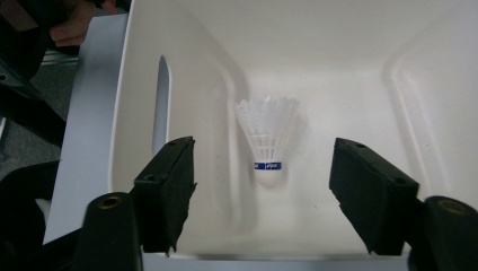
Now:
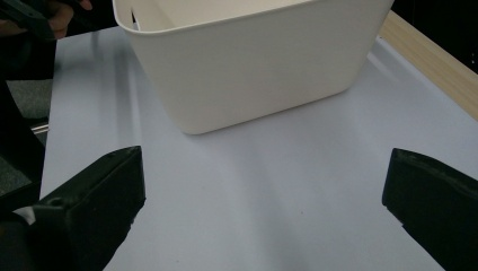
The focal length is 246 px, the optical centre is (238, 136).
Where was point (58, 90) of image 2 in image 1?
[77, 100]
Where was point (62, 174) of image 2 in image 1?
[67, 229]
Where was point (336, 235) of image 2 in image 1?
out of view
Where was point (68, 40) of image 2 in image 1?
[97, 20]
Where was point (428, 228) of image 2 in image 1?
on the gripper
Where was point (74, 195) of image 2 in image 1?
on the gripper
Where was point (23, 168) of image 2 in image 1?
[52, 142]
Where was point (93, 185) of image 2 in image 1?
on the gripper
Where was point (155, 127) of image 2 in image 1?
hidden
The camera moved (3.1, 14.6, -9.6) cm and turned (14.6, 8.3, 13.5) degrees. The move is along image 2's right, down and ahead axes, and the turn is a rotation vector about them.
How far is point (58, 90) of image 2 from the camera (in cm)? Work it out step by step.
Match in image 1: (77, 100)
Lens distortion: small
With the camera's turn undone = (77, 100) rotated by (-14.6, -8.3, -13.5) degrees = (20, 211)
Shift in y = 211 - 90 = 121 px
Pixels from centre = 211 - 136 = 75 px
Depth = (focal length * move down - pixels from centre * move ahead) / shift = (246 * 14.6 - 75 * (-9.6)) / 121 = (3591.6 - (-720)) / 121 = 4311.6 / 121 = 35.6 cm
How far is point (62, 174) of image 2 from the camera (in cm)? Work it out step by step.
Match in image 1: (67, 229)
Lens distortion: small
With the camera's turn undone = (67, 229) rotated by (-14.6, -8.3, -13.5) degrees = (13, 388)
Shift in y = 388 - 174 = 214 px
Pixels from centre = 388 - 136 = 252 px
Depth = (focal length * move down - pixels from centre * move ahead) / shift = (246 * 14.6 - 252 * (-9.6)) / 214 = (3591.6 - (-2419.2)) / 214 = 6010.8 / 214 = 28.1 cm
